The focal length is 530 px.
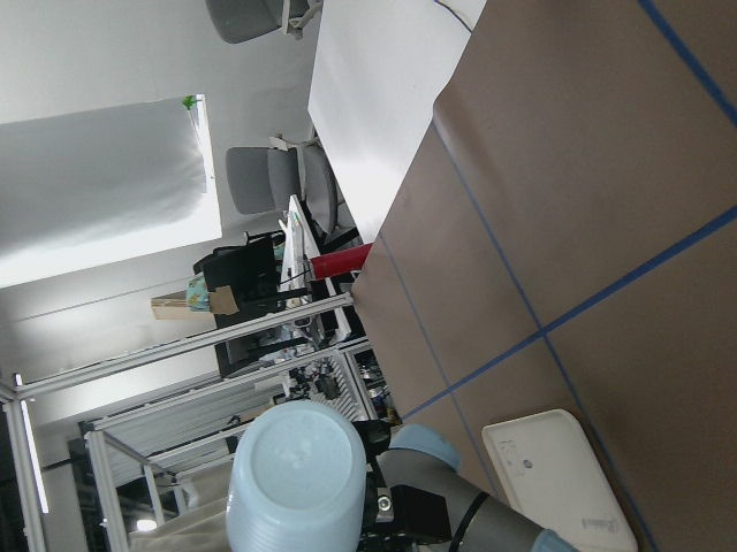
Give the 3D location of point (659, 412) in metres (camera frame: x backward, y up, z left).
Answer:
(-0.616, -0.160, -0.336)

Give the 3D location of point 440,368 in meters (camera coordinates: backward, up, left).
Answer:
(-1.154, -0.205, -0.153)

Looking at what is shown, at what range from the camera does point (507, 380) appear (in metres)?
0.912

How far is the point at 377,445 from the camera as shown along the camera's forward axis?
0.478m

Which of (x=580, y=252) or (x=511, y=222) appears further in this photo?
(x=511, y=222)

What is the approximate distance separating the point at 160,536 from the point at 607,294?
5.668ft

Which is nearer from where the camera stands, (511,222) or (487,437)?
(511,222)

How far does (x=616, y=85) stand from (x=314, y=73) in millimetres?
1291

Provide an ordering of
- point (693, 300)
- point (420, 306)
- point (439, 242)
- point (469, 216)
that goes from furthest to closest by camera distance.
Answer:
point (420, 306) → point (439, 242) → point (469, 216) → point (693, 300)

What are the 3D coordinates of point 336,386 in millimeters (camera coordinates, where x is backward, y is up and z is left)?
(-2313, -490, 144)

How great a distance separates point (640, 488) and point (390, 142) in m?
0.925

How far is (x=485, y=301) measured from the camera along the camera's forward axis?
0.906 metres

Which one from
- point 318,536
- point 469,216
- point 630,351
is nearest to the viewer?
point 318,536

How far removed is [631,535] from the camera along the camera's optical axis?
71.1 centimetres

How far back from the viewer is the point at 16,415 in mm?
1301

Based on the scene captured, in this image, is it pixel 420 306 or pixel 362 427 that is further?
pixel 420 306

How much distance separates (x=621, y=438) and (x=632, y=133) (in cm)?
38.6

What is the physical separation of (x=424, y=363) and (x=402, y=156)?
1.622 ft

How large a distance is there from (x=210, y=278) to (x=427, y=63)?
1531mm

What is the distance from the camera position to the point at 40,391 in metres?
1.331

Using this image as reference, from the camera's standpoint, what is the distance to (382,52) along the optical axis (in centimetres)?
123.2

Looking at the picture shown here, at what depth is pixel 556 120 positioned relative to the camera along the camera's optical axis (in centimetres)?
64.1

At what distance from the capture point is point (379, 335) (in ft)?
4.815
